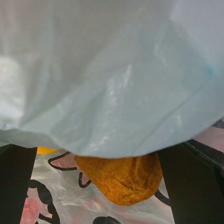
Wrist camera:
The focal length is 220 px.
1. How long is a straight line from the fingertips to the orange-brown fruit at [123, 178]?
Around 4.2 centimetres.
